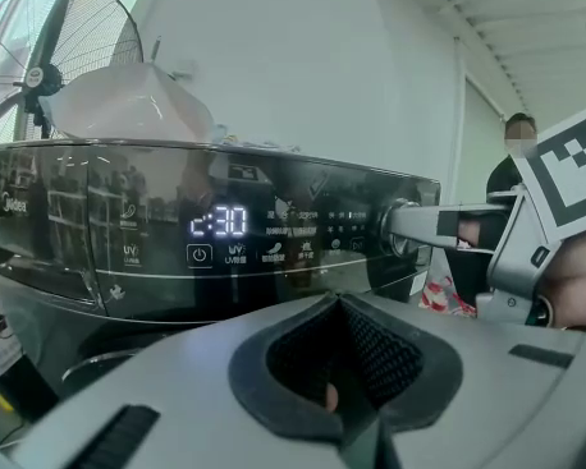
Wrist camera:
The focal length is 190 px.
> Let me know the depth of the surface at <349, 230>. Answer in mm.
173 millimeters, roughly.
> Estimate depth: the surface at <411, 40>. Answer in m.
That's 0.75 meters.
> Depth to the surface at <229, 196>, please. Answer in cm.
13 centimeters, roughly.
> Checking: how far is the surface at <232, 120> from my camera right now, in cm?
73 centimeters.
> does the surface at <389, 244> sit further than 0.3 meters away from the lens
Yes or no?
No
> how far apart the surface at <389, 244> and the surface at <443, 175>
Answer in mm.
I'd say 1598 millimeters.
